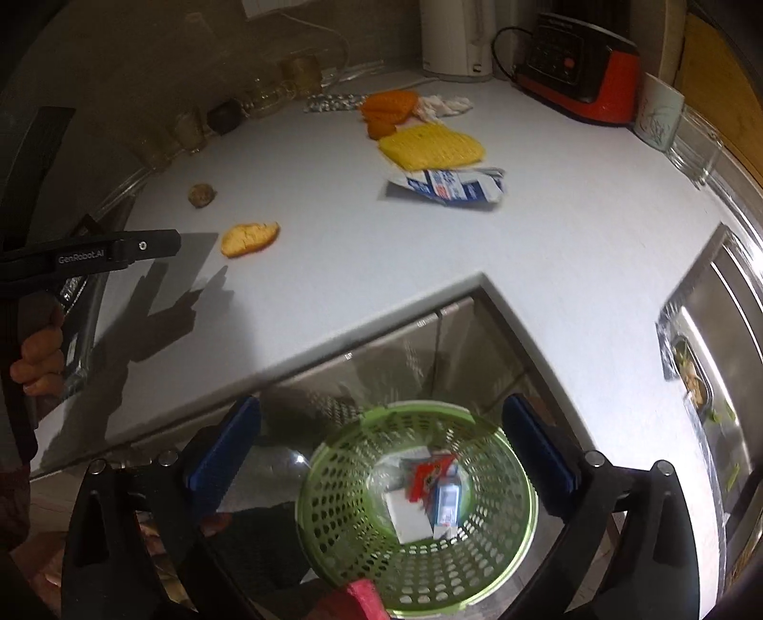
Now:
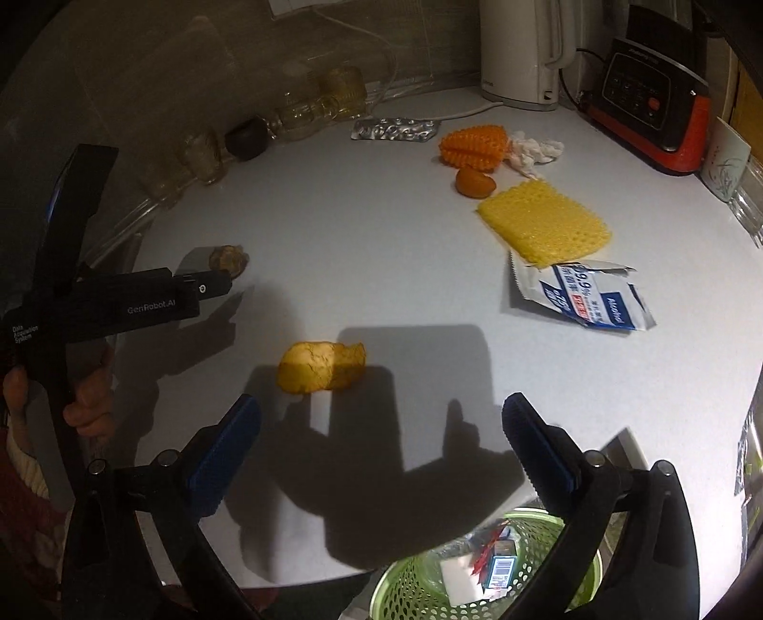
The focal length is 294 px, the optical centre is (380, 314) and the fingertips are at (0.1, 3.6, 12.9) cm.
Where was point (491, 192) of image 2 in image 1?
[391, 133]
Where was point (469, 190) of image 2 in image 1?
[376, 134]
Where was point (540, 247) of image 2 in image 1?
[415, 160]
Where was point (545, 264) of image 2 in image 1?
[417, 169]
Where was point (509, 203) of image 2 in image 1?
[400, 137]
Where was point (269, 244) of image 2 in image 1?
[232, 187]
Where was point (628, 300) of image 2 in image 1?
[485, 184]
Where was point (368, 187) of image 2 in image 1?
[307, 141]
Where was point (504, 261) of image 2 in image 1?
[389, 172]
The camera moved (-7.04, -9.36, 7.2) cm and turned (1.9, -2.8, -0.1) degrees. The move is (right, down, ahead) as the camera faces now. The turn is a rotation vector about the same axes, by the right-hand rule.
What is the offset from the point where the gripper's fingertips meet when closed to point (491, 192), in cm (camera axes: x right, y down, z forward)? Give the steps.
Same point in image 1: (391, 133)
Lens distortion: too large to triangulate
Estimated depth ≈ 23.4 cm
Right of the camera ≈ 10.0 cm
Down from the camera ≈ -11.0 cm
Offset = (right, down, depth) - fingertips = (10.0, -11.0, 23.4) - (0.1, 3.6, 12.9) = (9.9, -14.6, 10.5) cm
Would closing now pinch that exact spot? no
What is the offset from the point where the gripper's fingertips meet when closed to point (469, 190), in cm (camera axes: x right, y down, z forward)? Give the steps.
Same point in image 1: (376, 134)
Lens distortion: too large to triangulate
Estimated depth ≈ 24.0 cm
Right of the camera ≈ 8.0 cm
Down from the camera ≈ -11.2 cm
Offset = (right, down, depth) - fingertips = (8.0, -11.2, 24.0) - (0.1, 3.6, 12.9) = (7.9, -14.8, 11.1) cm
Would closing now pinch that exact spot? no
